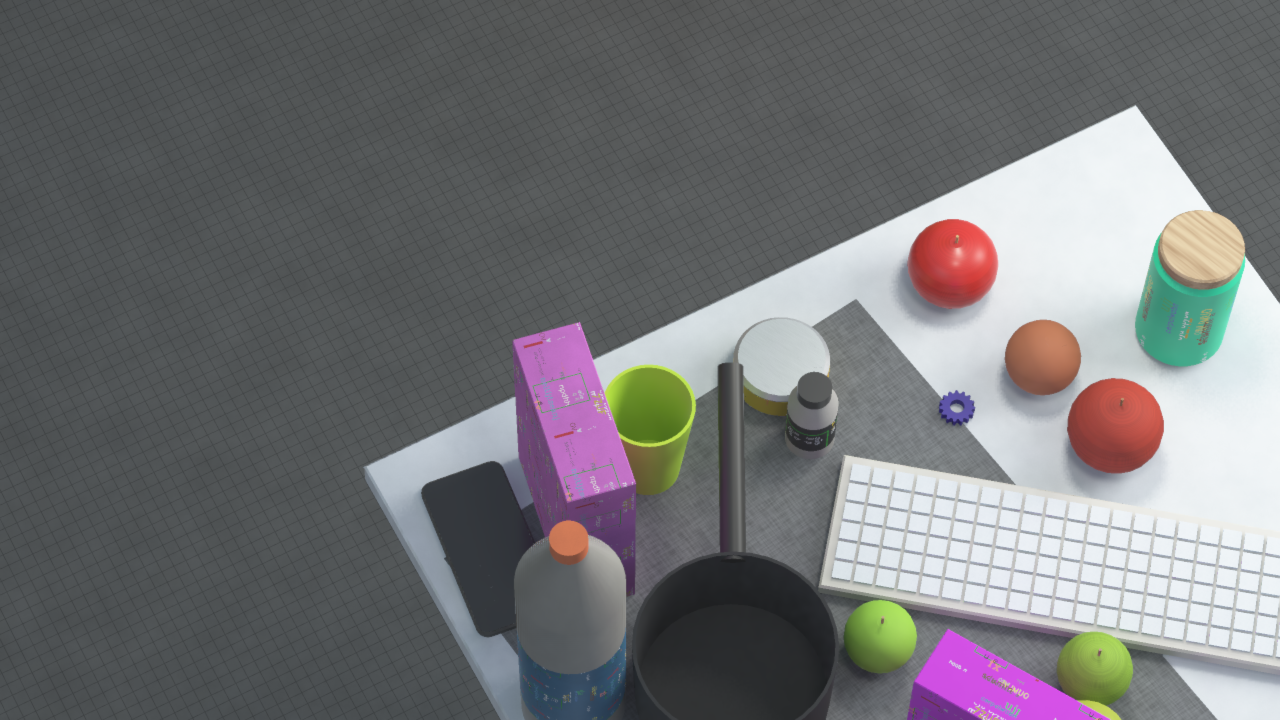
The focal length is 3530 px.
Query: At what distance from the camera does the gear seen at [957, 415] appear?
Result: 10.2 feet.
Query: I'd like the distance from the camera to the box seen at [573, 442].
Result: Its depth is about 9.4 feet.
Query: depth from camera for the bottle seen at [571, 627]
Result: The depth is 9.0 feet.
